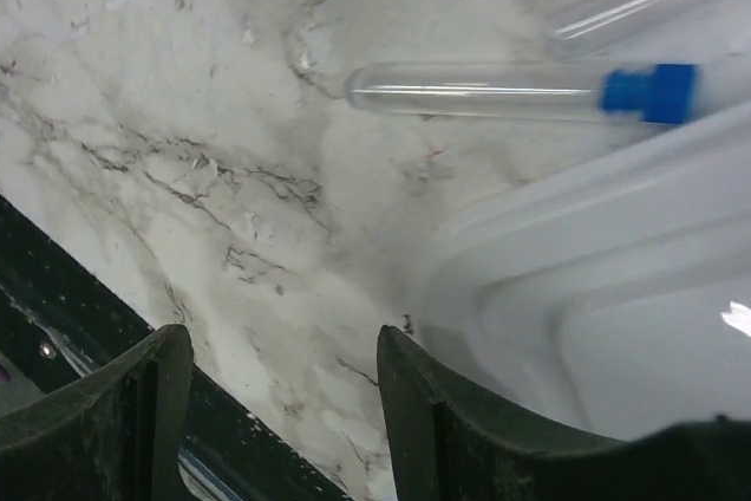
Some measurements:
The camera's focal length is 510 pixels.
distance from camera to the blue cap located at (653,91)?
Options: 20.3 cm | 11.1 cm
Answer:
11.1 cm
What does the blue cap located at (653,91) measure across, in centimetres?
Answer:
1.1 cm.
